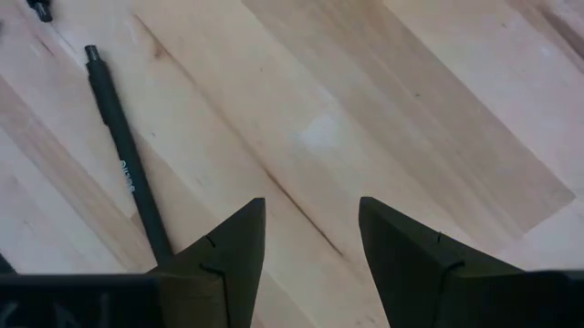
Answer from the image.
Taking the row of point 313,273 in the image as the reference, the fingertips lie above it.
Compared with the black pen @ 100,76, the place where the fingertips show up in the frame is lower.
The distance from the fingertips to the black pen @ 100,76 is 0.140 meters.
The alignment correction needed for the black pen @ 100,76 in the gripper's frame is 0.113 meters left and 0.044 meters up.
